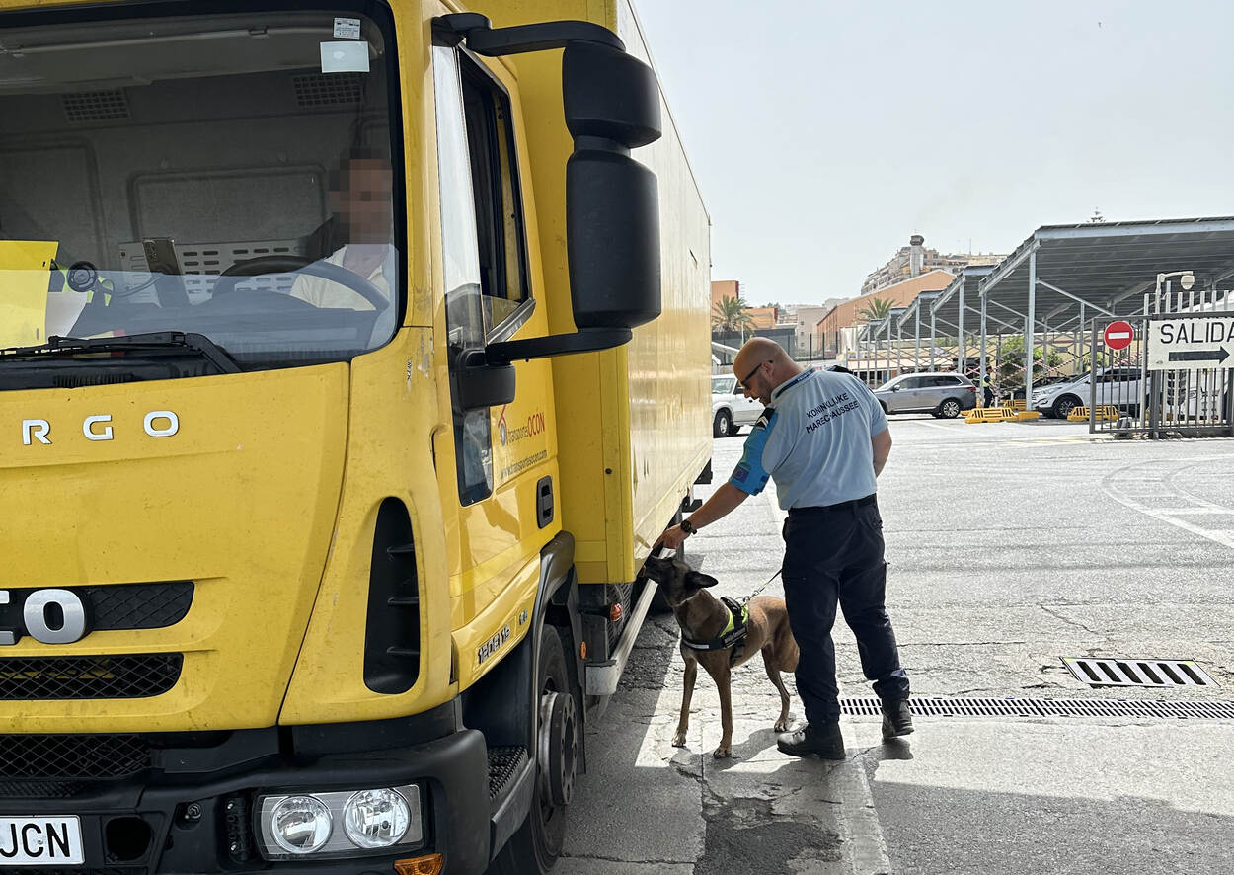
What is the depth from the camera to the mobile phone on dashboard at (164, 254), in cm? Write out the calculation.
Opposite edges: (142, 240), (181, 274)
Physical span parallel to the image plane ≈ 12.3 cm
Span in pixels = sqrt((181 - 142)^2 + (274 - 240)^2) = 52 px
Focal length ≈ 1010 px
Distance = focal length * physical span / span in pixels = 1010 * 12.3 / 52 = 238.9 cm
